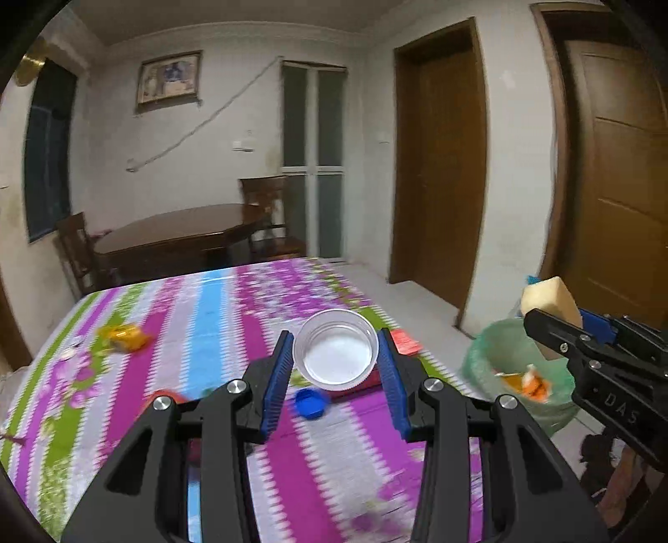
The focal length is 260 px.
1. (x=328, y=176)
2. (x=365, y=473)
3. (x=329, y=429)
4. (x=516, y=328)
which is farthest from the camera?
(x=328, y=176)

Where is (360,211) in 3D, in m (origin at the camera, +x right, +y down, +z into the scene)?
(0.257, -0.662, 2.552)

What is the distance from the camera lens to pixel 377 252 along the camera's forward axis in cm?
242.7

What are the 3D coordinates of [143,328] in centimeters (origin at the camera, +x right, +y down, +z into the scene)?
(-35.4, 9.6, 37.0)

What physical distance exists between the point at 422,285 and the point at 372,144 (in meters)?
1.378

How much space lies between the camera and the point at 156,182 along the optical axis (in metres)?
1.628

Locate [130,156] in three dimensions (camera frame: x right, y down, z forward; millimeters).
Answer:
(-1688, -996, 1421)

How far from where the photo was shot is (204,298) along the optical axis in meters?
0.489

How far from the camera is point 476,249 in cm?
140.1

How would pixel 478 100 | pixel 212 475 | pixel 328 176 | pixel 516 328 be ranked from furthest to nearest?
pixel 328 176
pixel 478 100
pixel 516 328
pixel 212 475

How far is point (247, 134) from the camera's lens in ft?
6.071

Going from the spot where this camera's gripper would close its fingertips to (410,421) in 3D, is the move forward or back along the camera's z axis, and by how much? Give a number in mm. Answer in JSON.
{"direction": "back", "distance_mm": 66}

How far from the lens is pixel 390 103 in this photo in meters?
1.771

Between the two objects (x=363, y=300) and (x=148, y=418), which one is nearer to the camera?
(x=148, y=418)

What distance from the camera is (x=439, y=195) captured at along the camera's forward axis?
1811mm

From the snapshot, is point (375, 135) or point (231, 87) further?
point (375, 135)

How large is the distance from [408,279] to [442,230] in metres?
0.628

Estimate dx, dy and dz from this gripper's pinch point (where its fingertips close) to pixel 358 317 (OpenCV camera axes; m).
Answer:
(0.012, -0.014, 0.000)

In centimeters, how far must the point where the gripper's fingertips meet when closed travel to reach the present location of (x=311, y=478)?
15.3

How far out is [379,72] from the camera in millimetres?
1770

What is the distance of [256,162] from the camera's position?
1.979 m

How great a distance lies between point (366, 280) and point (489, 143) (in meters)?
1.592

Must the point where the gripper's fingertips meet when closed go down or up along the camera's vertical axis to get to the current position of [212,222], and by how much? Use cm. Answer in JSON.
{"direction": "up", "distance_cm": 32.2}

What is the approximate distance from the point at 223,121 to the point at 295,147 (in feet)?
2.353

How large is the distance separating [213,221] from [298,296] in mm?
988

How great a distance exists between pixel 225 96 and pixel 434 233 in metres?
2.109
